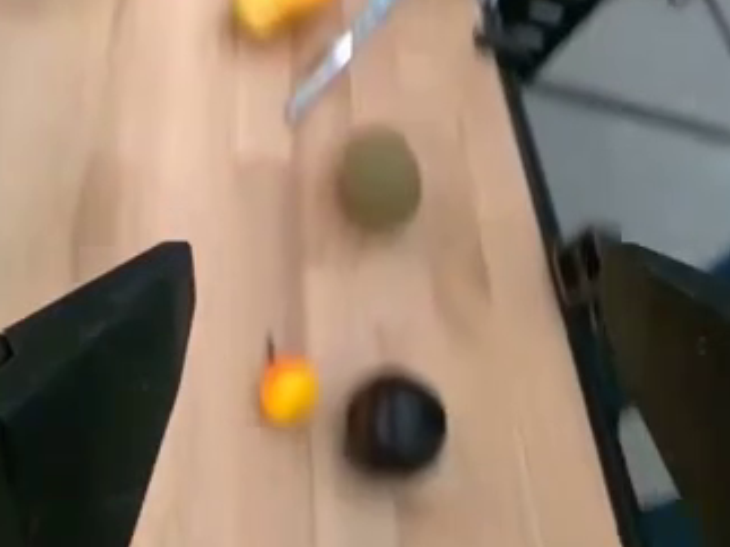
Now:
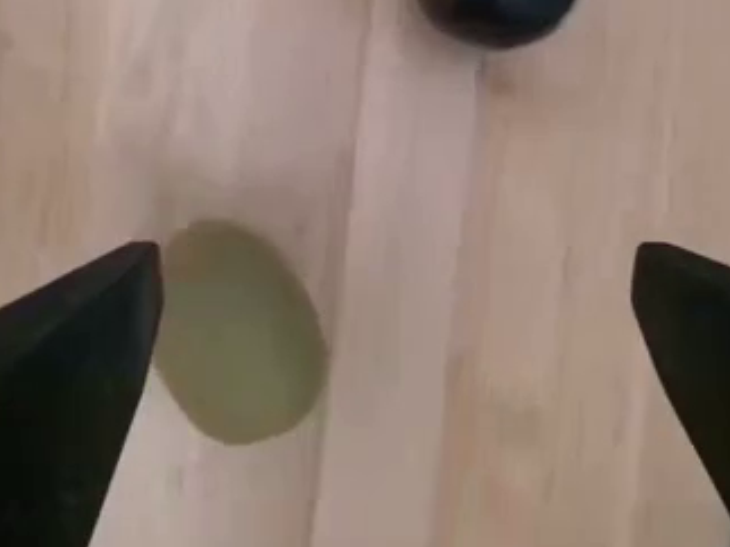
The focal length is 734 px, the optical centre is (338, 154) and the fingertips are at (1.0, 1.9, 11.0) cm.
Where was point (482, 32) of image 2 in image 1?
[391, 474]
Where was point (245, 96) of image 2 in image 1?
out of view
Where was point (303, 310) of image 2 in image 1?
out of view
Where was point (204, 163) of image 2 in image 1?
out of view
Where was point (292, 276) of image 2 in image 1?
out of view
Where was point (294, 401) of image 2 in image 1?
out of view
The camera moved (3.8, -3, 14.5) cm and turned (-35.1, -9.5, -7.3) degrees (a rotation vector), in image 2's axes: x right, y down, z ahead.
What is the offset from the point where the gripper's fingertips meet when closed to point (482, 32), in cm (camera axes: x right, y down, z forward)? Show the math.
In image 1: (391, 474)
Lens distortion: small
Without the rotation = (391, 474) rotated by (35.1, 9.5, 7.3) degrees = (500, 18)
Parallax in x = 500 - 482 = 18 px
Pixels from centre = 500 - 338 = 162 px
Depth = (focal length * move right - pixels from centre * move ahead) / parallax = (734 * 3.8 - 162 * 14.5) / 18 = (2789.2 - 2349) / 18 = 440.2 / 18 = 24.5 cm
Right of the camera = (x - centre x) * depth / focal length = (482 - 338) * 24.5 / 734 = 4.8 cm
Down from the camera = (y - centre y) * depth / focal length = (32 - 154) * 24.5 / 734 = -4.1 cm
From the fingertips = (right, down, depth) - fingertips = (4.8, -4.1, 24.5) - (1.0, 1.9, 11.0) = (3.8, -6.0, 13.5) cm
Between the fingers? no
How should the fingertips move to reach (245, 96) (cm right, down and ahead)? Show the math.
In image 1: out of view, so can't triangulate
Depth by eye ≈ 26.3 cm
Right of the camera = (x - centre x) * depth / focal length = (245 - 338) * 26.3 / 734 = -3.3 cm
Down from the camera = (y - centre y) * depth / focal length = (96 - 154) * 26.3 / 734 = -2.1 cm
From the fingertips = (right, down, depth) - fingertips = (-3.3, -2.1, 26.3) - (1.0, 1.9, 11.0) = (-4.3, -4.0, 15.3) cm
Between the fingers? no
